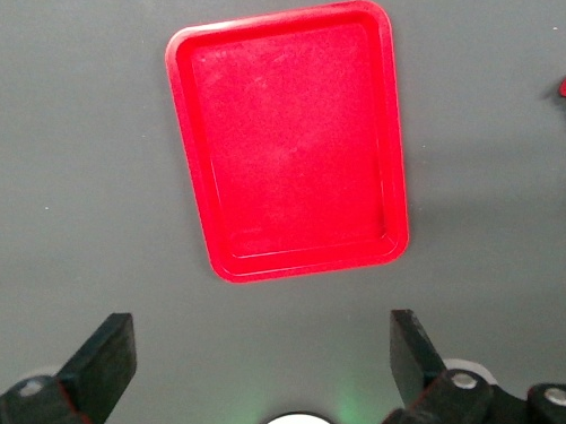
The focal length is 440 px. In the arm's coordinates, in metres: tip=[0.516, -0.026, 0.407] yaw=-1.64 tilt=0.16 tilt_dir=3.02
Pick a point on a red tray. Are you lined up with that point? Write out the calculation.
Red tray: pixel (288, 141)
Going straight down, the gripper lands at: (285, 143)
Error right in the picture ~ 0.004 m
Error up in the picture ~ 0.001 m
Picture right, in the arm's axes = (cos(yaw), sin(yaw)) = (cos(-1.64), sin(-1.64)) = (-0.069, -0.998)
Picture up, in the arm's axes = (-sin(yaw), cos(yaw)) = (0.998, -0.069)
Move = error right * picture right + error up * picture up = 0.004 * (-0.069, -0.998) + 0.001 * (0.998, -0.069) = (0.001, -0.004) m
New position = tip + move = (0.516, -0.026) + (0.001, -0.004) = (0.517, -0.030) m
Length of the move = sqrt(0.001**2 + (-0.004)**2) = 0.004 m
Lined up (within 0.02 m)? 0.004 < 0.02, so yes
